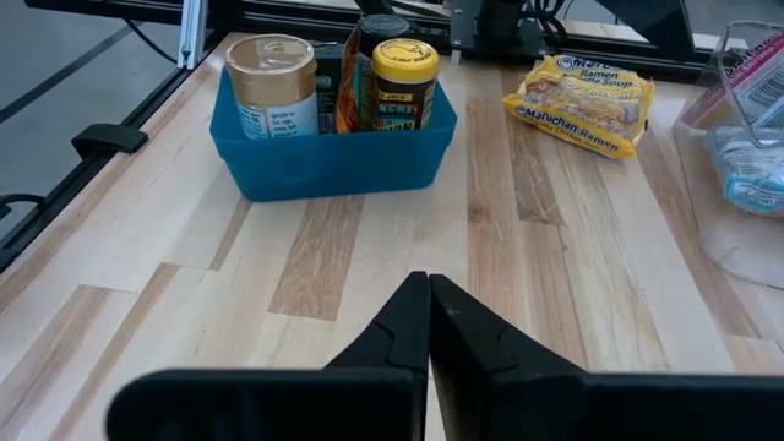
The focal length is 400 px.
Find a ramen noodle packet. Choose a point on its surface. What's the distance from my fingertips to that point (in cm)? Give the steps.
Where the fingertips would meet: pixel (430, 290), depth ≈ 10.9 cm
Ramen noodle packet: pixel (581, 98), depth ≈ 39.3 cm
Forward = object depth - fingertip depth = 39.3 - 10.9 = 28.4 cm
Right of the fingertips ≈ 17.7 cm
Down from the fingertips ≈ -14.1 cm
Total distance = sqrt(forward^2 + right^2 + down^2) = sqrt(28.4^2 + 17.7^2 + (-14.1)^2) = 36.3 cm
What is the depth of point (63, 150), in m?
1.575
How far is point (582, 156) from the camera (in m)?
0.401
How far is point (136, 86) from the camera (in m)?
1.925
